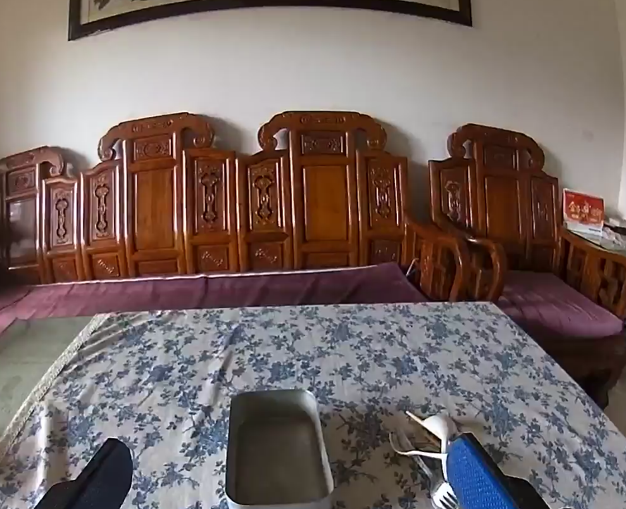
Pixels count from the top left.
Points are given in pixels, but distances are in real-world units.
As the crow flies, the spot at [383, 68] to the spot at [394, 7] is 0.31 meters.
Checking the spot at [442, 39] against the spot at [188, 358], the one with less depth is the spot at [188, 358].
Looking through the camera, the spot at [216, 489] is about 0.41 meters away.
